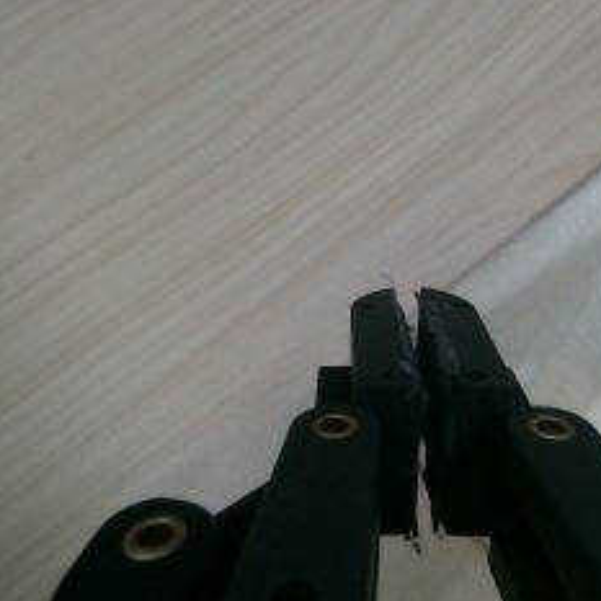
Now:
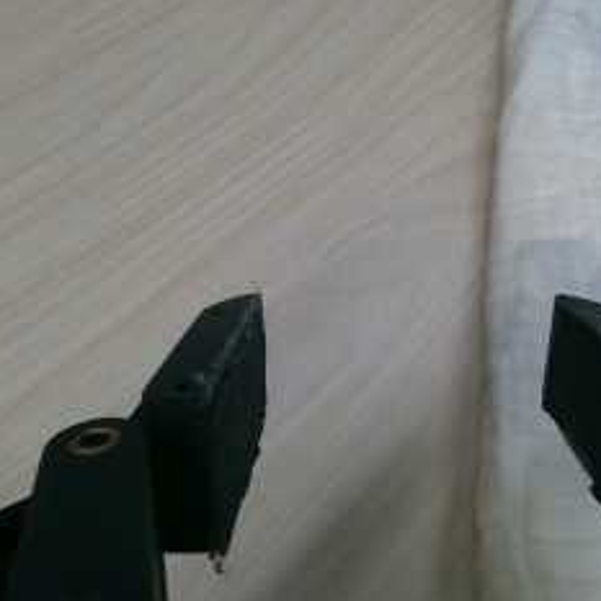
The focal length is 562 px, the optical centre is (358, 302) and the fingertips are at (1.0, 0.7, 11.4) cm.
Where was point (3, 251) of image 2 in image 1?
[154, 240]
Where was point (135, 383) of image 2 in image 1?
[268, 363]
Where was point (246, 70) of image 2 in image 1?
[367, 70]
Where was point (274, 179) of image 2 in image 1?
[395, 176]
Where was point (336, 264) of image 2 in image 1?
[454, 260]
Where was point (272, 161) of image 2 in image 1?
[392, 158]
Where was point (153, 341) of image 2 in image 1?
[284, 326]
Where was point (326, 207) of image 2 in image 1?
[444, 204]
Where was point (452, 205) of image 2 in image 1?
[564, 203]
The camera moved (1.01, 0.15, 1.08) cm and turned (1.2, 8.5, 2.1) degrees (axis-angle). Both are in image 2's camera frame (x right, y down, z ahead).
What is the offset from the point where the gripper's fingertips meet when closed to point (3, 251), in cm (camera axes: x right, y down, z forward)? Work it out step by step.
Match in image 1: (154, 240)
Lens distortion: small
Corrected for the turn = (154, 240) rotated by (-1.2, -8.5, -2.1) degrees = (52, 258)
Parallax in x = 52 - 3 = 49 px
Pixels from centre = 52 - 358 = -306 px
Depth = (focal length * move right - pixels from centre * move ahead) / parallax = (562 * 1.01 - (-306) * 1.08) / 49 = (567.62 - (-330.48)) / 49 = 898.1 / 49 = 18.3 cm
Right of the camera = (x - centre x) * depth / focal length = (3 - 358) * 18.3 / 562 = -11.6 cm
Down from the camera = (y - centre y) * depth / focal length = (251 - 302) * 18.3 / 562 = -1.7 cm
From the fingertips = (right, down, depth) - fingertips = (-11.6, -1.7, 18.3) - (1.0, 0.7, 11.4) = (-12.6, -2.4, 6.9) cm
If I closed now, would that point be between the fingertips? no
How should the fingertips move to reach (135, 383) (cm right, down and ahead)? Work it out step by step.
Match in image 1: (268, 363)
Lens distortion: small
Corrected for the turn = (268, 363) rotated by (-1.2, -8.5, -2.1) degrees = (182, 382)
Parallax in x = 182 - 135 = 47 px
Pixels from centre = 182 - 358 = -176 px
Depth = (focal length * move right - pixels from centre * move ahead) / parallax = (562 * 1.01 - (-176) * 1.08) / 47 = (567.62 - (-190.08)) / 47 = 757.7 / 47 = 16.1 cm
Right of the camera = (x - centre x) * depth / focal length = (135 - 358) * 16.1 / 562 = -6.4 cm
Down from the camera = (y - centre y) * depth / focal length = (383 - 302) * 16.1 / 562 = 2.3 cm
From the fingertips = (right, down, depth) - fingertips = (-6.4, 2.3, 16.1) - (1.0, 0.7, 11.4) = (-7.4, 1.6, 4.7) cm
If I closed now, would that point be between the fingertips? no
